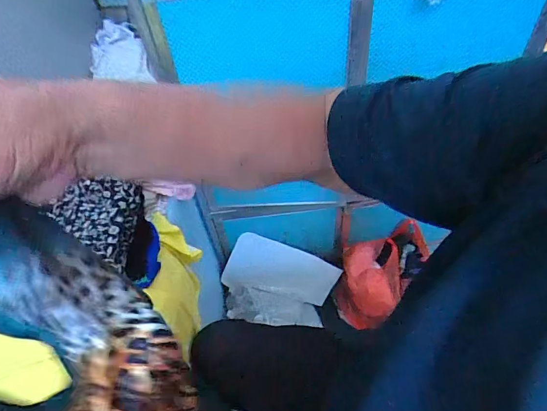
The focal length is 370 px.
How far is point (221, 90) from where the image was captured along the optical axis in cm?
85.9

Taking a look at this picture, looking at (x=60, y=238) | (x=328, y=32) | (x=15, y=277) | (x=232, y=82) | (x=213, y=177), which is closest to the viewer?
(x=15, y=277)

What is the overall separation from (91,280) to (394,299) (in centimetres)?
99.7

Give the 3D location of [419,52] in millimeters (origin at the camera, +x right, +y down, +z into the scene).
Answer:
(272, -283, 703)

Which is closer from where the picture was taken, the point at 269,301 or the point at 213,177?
the point at 213,177

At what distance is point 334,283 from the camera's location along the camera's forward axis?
3.915ft

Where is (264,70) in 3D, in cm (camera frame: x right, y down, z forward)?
(-1.9, -29.4, 82.8)

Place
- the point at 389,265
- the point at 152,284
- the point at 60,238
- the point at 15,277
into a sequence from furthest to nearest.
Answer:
the point at 389,265, the point at 152,284, the point at 60,238, the point at 15,277

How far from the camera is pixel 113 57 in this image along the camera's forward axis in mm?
915

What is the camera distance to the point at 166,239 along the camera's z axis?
2.425 ft

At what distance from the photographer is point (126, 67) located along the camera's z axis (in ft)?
2.975

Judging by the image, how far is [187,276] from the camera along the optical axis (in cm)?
76.3

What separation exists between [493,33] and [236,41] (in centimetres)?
49.3

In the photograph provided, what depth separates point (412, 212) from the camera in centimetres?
32.9

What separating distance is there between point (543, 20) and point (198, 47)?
66.3 centimetres

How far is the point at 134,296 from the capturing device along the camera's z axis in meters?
0.227

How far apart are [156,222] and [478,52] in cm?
72.1

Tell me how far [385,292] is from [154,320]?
944 mm

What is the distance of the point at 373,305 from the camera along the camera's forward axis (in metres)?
1.077

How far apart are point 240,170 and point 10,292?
182 millimetres

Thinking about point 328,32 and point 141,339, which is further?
point 328,32

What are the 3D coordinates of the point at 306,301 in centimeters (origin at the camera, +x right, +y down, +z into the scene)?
(10.8, 31.2, 119.9)

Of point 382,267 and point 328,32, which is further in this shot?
point 382,267
